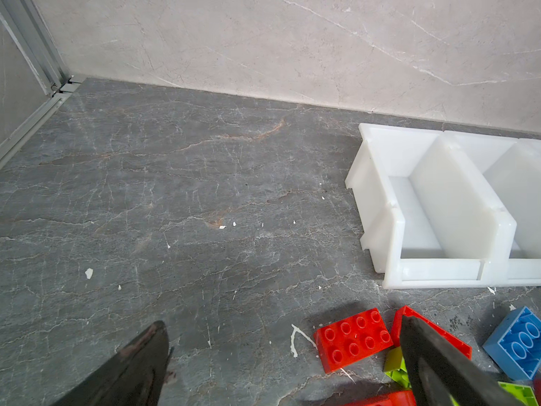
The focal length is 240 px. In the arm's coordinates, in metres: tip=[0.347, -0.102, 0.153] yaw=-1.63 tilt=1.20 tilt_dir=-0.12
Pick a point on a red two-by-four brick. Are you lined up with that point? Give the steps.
Red two-by-four brick: pixel (348, 341)
Where the gripper would land, going straight down: (262, 387)
Offset right in the picture: about 0.072 m
Offset up in the picture: about 0.028 m
Picture right, in the arm's axes = (cos(yaw), sin(yaw)) = (cos(-1.63), sin(-1.63)) = (-0.059, -0.998)
Picture up, in the arm's axes = (-sin(yaw), cos(yaw)) = (0.998, -0.059)
Move = offset right * picture right + offset up * picture up = 0.072 * (-0.059, -0.998) + 0.028 * (0.998, -0.059) = (0.024, -0.074) m
Goal = tip + move = (0.347, -0.102) + (0.024, -0.074) = (0.371, -0.176) m
Distance to move = sqrt(0.024^2 + (-0.074)^2) = 0.078 m
Lined up (within 0.02 m)? 0.078 >= 0.02, so no
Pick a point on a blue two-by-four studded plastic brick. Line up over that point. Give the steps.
Blue two-by-four studded plastic brick: pixel (518, 345)
Where the gripper would land, going straight down: (262, 387)
Offset right in the picture: about 0.243 m
Offset up in the picture: about 0.027 m
Picture right, in the arm's axes = (cos(yaw), sin(yaw)) = (cos(-1.63), sin(-1.63)) = (-0.059, -0.998)
Picture up, in the arm's axes = (-sin(yaw), cos(yaw)) = (0.998, -0.059)
Move = offset right * picture right + offset up * picture up = 0.243 * (-0.059, -0.998) + 0.027 * (0.998, -0.059) = (0.013, -0.244) m
Goal = tip + move = (0.347, -0.102) + (0.013, -0.244) = (0.360, -0.346) m
Distance to move = sqrt(0.013^2 + (-0.244)^2) = 0.244 m
Already lined up (within 0.02 m)? 0.244 >= 0.02, so no
